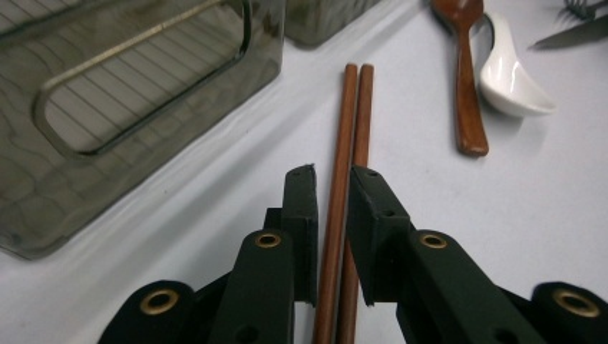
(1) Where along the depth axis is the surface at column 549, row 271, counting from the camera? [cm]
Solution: 14.0 cm
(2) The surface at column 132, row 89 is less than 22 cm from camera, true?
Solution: yes
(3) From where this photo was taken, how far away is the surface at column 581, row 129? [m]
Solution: 0.194 m
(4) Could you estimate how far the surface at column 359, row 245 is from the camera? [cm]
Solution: 8.4 cm
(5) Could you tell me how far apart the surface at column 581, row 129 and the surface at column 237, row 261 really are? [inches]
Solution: 9.2 in
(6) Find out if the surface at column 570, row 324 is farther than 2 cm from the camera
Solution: yes
